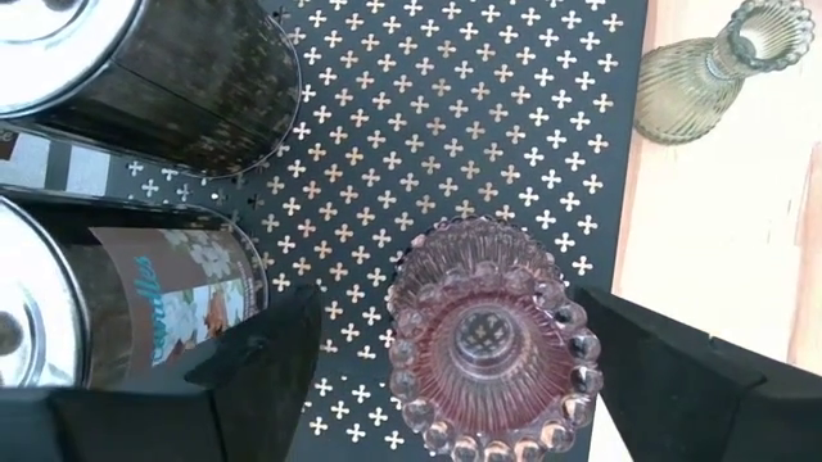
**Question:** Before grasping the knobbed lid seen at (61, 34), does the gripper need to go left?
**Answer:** yep

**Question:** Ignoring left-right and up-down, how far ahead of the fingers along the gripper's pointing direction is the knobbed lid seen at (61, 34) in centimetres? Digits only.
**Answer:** 0.7

